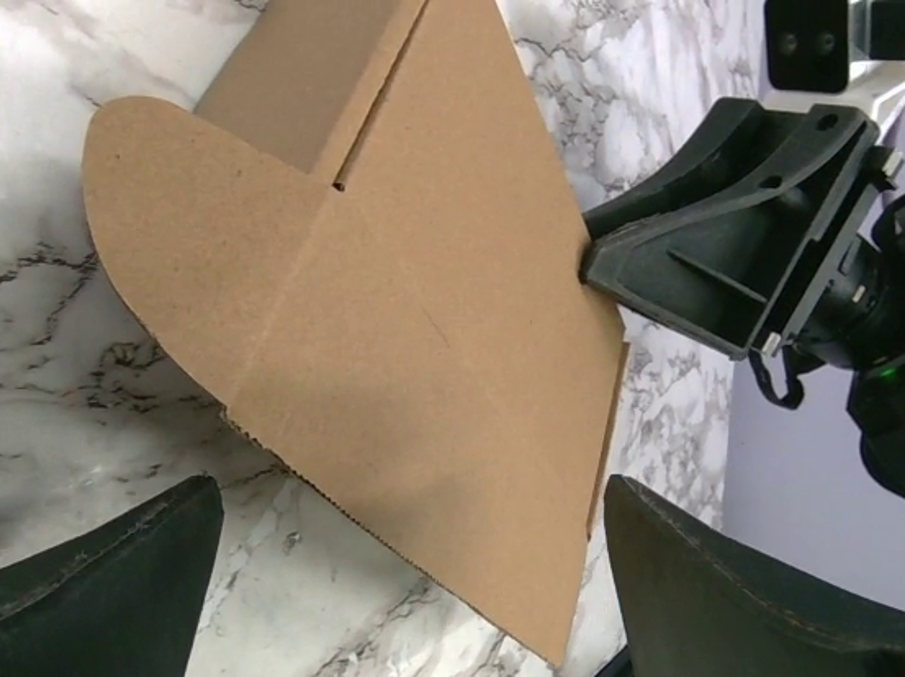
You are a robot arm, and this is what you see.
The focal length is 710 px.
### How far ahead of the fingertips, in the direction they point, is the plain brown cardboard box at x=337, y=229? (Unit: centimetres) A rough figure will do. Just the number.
3

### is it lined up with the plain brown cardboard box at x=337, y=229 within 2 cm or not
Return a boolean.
false

